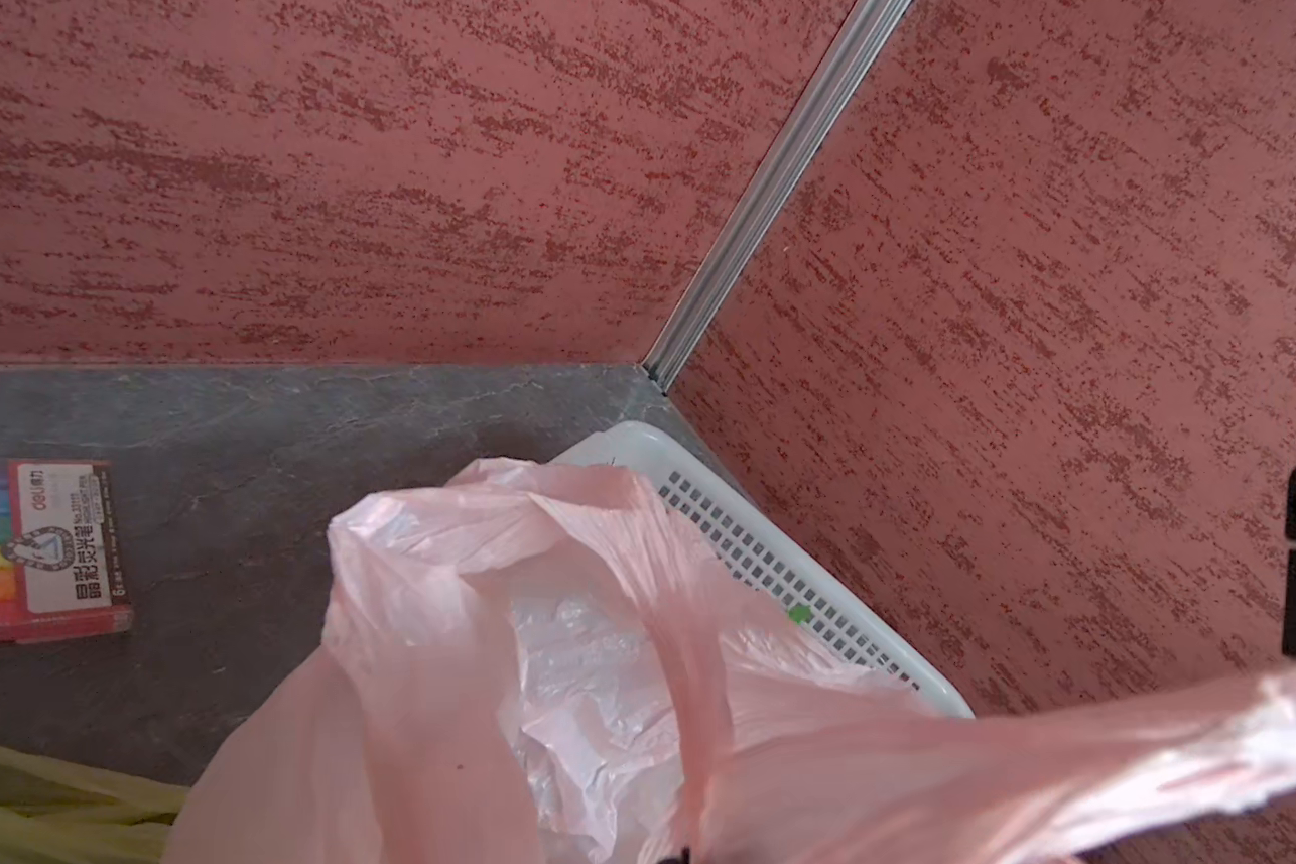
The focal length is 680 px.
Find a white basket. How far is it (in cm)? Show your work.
Pixel: (766, 561)
Endpoints: (593, 435), (936, 670)
Span in pixels = sqrt((936 - 593)^2 + (670 - 435)^2) = 416 px
Actual span ≈ 30.8 cm
Depth = focal length * actual span / span in pixels = 680 * 30.8 / 416 = 50.3 cm
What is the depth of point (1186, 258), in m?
0.58
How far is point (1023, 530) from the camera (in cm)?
68.3
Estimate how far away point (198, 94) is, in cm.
36.6
